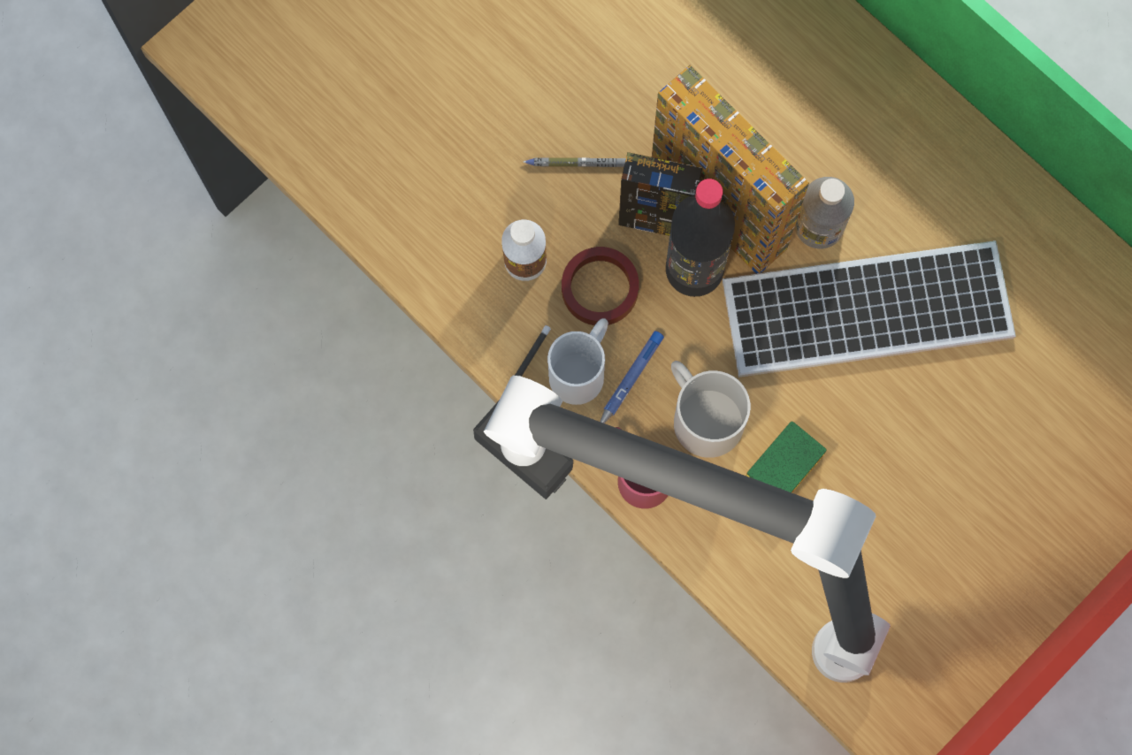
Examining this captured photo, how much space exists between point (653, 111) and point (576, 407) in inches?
16.31

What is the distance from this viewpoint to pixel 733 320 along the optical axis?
250.6 centimetres

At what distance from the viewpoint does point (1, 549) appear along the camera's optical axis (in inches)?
123.99

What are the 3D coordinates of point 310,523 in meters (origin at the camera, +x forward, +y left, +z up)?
(3.156, 0.411, -0.236)

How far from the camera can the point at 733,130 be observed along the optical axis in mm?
2309

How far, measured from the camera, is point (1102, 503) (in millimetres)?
2459

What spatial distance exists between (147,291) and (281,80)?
2.504 ft

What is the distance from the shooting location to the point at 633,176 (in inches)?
93.73

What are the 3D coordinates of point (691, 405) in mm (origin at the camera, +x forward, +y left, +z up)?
(2490, -159, -35)

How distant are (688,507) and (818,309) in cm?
30.6

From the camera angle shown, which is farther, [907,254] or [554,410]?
[907,254]

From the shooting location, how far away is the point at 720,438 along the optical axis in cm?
247.9

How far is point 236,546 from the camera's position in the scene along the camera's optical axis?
3147mm

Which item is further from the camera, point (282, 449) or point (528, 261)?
point (282, 449)

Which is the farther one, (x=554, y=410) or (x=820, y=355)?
(x=820, y=355)

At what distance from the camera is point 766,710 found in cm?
307.8

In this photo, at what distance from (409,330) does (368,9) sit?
73.3 cm
